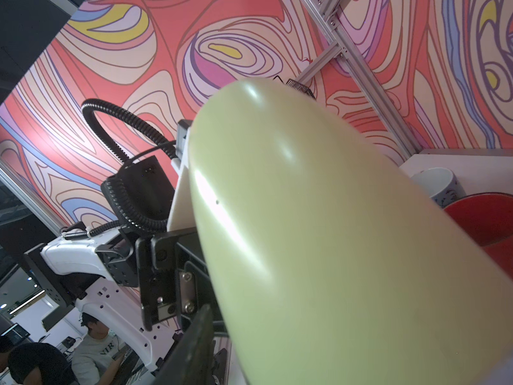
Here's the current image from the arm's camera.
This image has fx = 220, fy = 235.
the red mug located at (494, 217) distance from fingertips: 14.2 inches
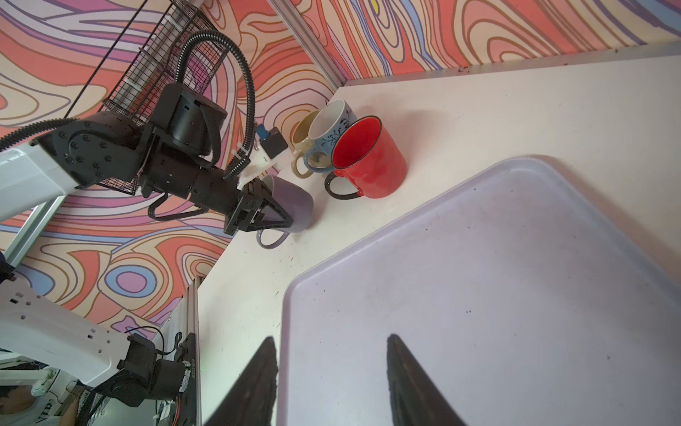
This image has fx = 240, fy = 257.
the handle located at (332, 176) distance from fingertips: 11.0 inches
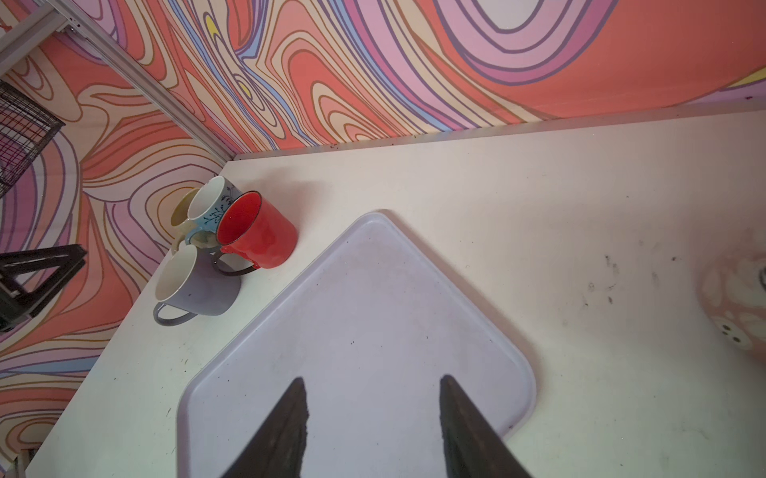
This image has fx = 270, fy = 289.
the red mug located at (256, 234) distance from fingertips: 12.7 inches
